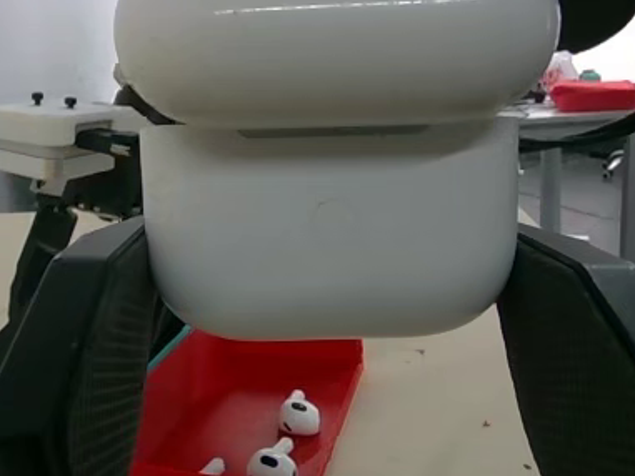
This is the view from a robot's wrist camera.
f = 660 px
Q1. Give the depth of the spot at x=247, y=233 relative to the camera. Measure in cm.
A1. 8.4cm

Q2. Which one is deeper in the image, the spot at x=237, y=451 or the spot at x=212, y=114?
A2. the spot at x=237, y=451

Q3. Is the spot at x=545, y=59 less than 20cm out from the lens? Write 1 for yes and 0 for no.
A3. 1

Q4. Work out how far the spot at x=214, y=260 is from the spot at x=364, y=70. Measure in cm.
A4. 3.1cm

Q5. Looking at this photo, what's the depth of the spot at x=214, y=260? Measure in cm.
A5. 8.5cm

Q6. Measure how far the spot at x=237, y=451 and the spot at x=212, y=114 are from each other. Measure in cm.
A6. 26.3cm

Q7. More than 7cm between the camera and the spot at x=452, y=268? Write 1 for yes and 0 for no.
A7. 1

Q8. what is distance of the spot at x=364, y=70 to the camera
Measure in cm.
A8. 7.1cm

